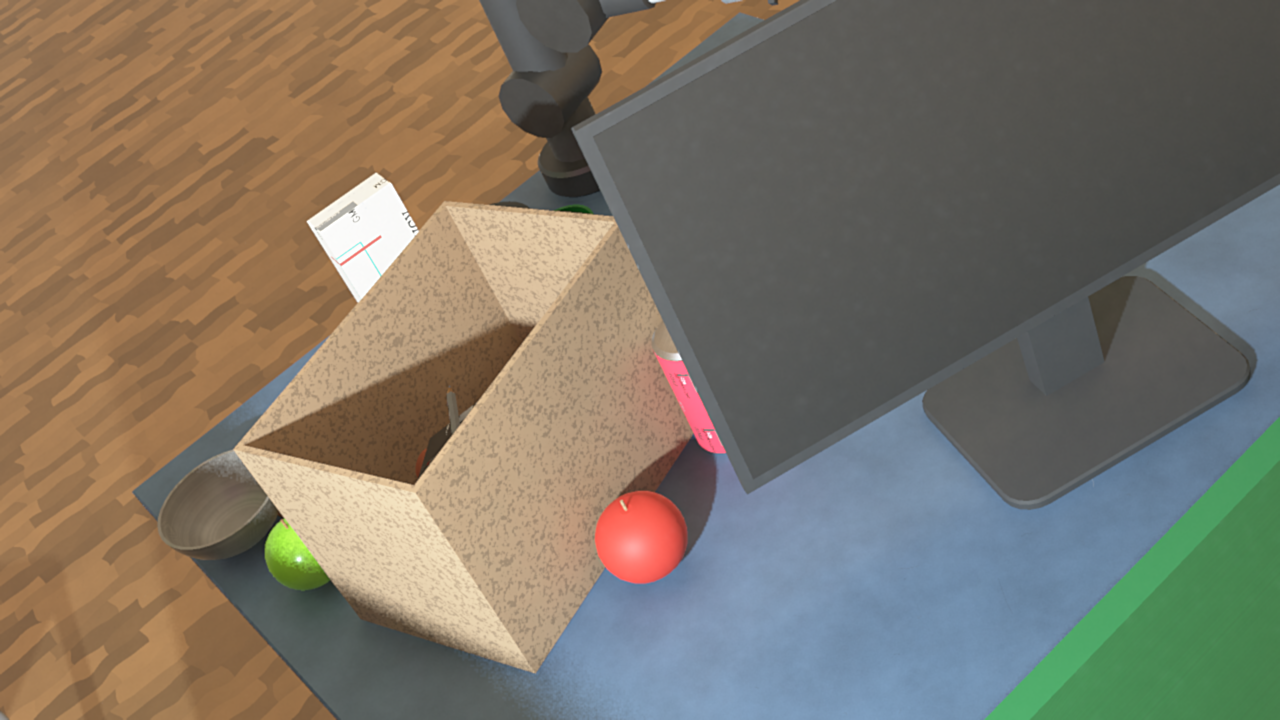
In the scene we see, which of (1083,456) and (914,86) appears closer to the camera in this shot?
(914,86)

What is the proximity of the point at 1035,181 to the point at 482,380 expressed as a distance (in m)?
0.558

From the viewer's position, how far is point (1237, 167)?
1.262 m

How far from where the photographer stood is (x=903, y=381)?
1.251m

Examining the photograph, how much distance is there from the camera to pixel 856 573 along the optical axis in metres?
1.282

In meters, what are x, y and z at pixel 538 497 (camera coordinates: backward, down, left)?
(-1.300, 0.108, 0.079)

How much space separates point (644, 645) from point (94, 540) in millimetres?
2112

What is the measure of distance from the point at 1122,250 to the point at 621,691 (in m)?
0.510

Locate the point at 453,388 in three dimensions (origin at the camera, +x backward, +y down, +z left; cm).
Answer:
(-149.2, 2.6, 16.7)

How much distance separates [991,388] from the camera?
1358 mm

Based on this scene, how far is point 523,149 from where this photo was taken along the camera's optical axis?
3.609m

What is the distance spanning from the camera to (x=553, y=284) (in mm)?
1458

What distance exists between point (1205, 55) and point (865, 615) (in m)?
0.477

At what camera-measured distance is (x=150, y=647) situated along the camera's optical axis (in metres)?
2.862

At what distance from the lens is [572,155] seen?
1.785m

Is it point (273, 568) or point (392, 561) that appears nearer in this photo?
point (392, 561)

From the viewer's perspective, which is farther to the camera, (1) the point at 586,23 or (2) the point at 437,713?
(1) the point at 586,23
